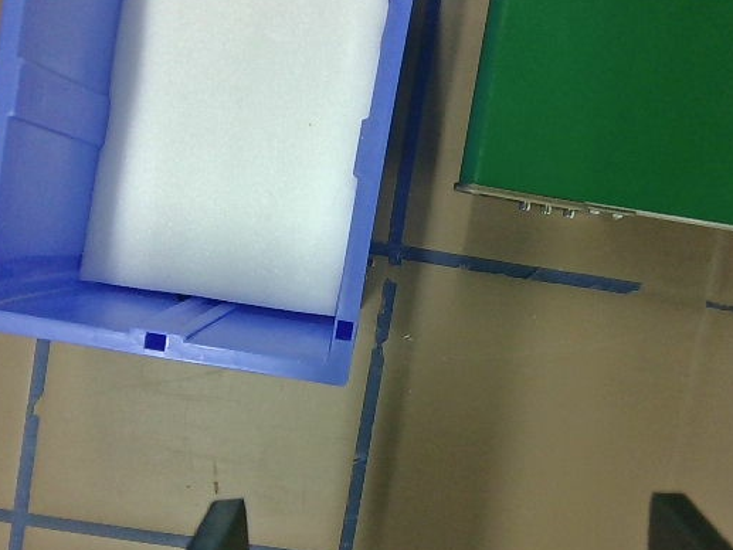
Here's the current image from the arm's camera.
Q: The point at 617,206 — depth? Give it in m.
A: ~0.401 meters
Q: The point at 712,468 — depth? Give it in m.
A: ~0.486 meters
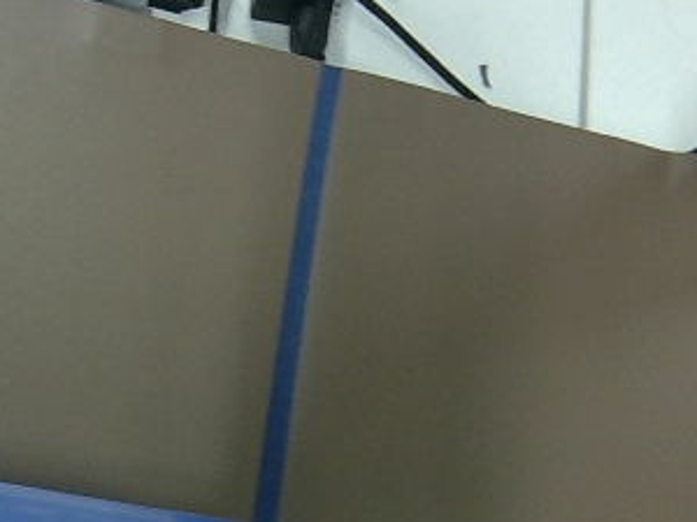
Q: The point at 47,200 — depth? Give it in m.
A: ~0.431 meters
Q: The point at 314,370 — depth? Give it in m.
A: ~0.441 meters
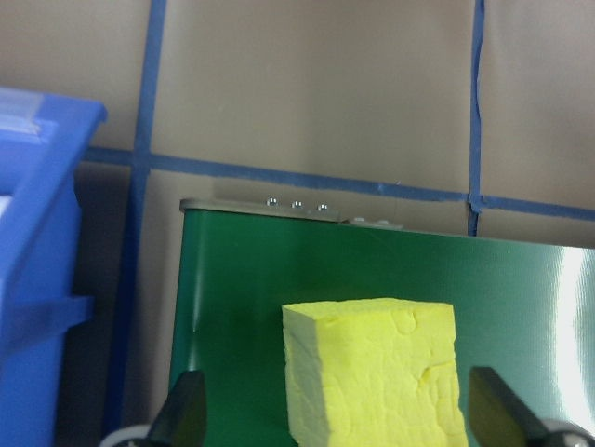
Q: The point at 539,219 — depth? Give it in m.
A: ~0.342 meters
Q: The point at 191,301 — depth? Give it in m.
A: ~0.206 meters
